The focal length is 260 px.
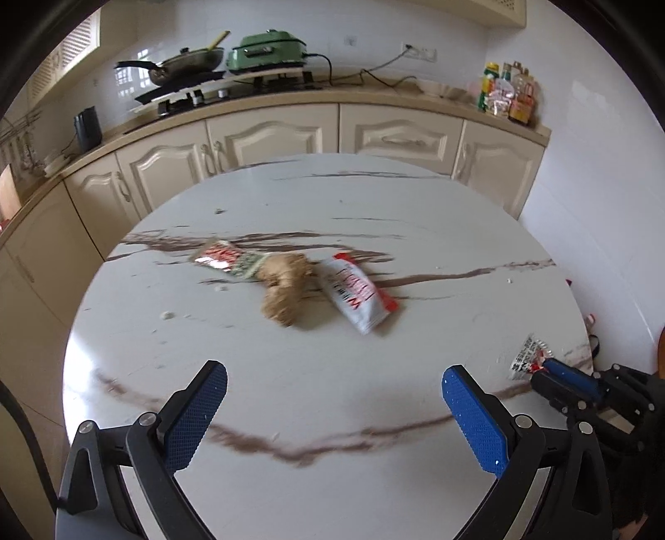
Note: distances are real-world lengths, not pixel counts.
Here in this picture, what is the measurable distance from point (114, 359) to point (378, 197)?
0.324m

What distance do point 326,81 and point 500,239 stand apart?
1.031 meters

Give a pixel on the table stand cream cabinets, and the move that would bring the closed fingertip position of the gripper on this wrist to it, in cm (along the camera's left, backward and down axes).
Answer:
[270,137], offset (18.4, -53.6, -48.1)

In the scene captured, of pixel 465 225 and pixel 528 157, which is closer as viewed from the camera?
pixel 465 225

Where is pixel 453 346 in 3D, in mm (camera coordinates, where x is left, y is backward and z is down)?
(-84, -169, 39)

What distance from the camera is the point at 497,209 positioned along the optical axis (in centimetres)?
30.6

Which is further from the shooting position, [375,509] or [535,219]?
[535,219]

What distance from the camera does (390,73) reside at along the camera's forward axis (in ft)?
2.874

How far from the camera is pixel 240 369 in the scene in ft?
0.517

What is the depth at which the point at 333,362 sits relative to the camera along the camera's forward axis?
162 mm

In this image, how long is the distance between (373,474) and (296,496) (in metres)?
0.043

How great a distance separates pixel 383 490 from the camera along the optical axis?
0.357 feet

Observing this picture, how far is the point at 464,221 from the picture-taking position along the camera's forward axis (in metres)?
0.277

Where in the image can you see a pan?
(187, 67)

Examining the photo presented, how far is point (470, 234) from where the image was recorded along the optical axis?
0.851 feet

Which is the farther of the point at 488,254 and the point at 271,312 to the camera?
the point at 488,254

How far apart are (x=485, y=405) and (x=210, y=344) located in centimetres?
16.8

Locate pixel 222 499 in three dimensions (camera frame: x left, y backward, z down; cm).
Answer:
(6.1, -10.1, 11.5)

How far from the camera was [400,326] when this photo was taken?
0.181m

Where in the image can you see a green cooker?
(270, 46)
